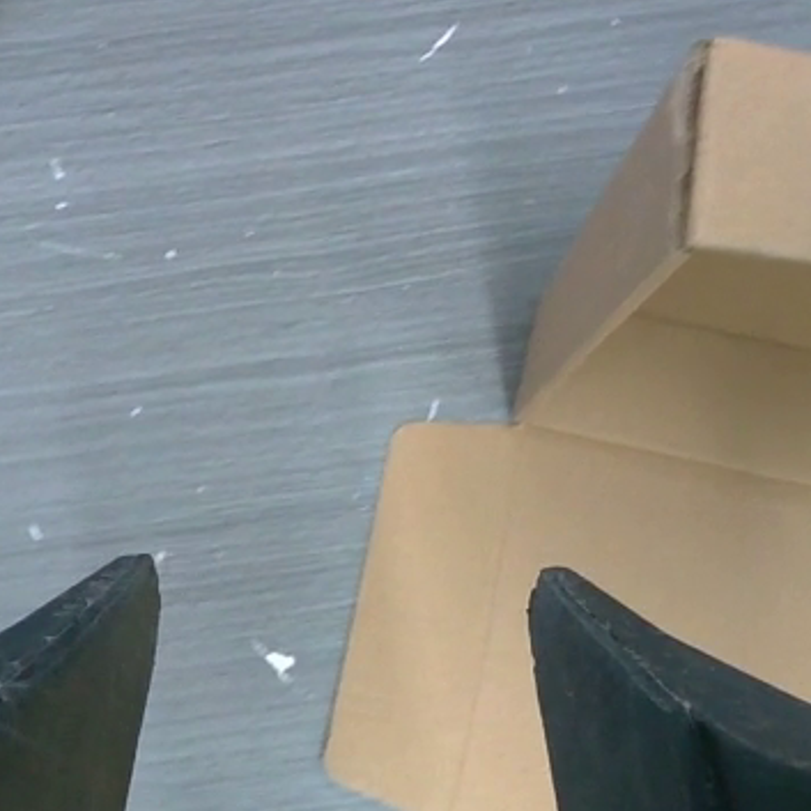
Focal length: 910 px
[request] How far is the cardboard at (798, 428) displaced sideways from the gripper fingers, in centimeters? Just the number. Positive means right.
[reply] 20.2
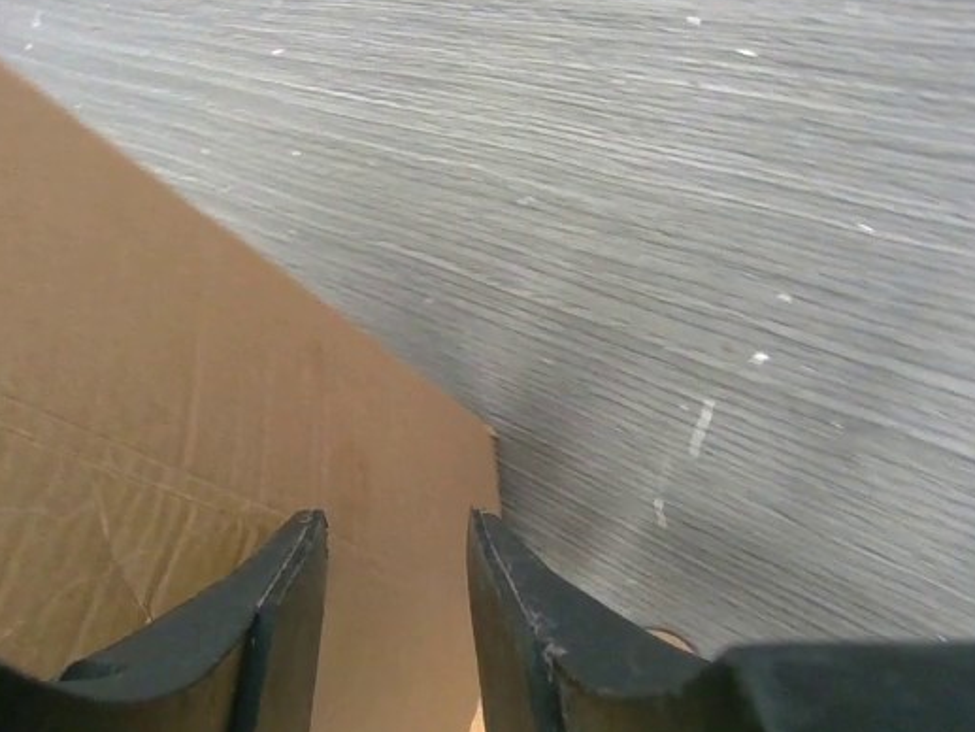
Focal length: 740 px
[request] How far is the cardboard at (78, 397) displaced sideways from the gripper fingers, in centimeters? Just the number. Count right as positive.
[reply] -5.2
